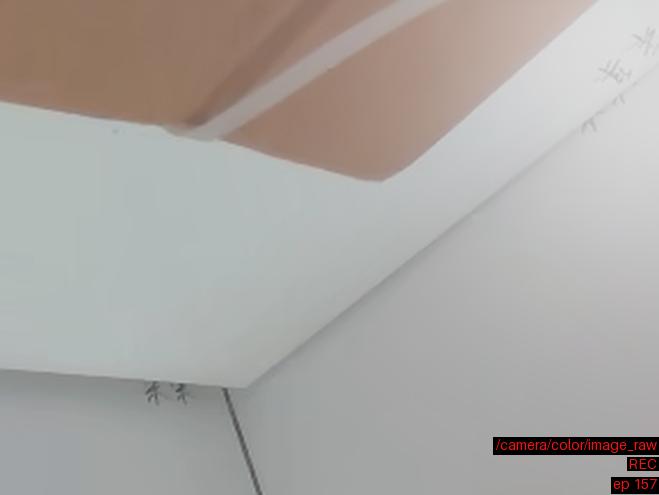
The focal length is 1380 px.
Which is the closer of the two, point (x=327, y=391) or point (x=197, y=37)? point (x=197, y=37)
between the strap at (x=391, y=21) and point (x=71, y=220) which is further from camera point (x=71, y=220)
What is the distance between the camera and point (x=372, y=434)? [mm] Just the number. 971
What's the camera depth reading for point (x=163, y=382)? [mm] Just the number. 1004
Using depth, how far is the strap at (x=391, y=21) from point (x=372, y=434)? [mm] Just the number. 386
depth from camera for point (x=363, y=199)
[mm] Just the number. 884
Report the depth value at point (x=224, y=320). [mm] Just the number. 964
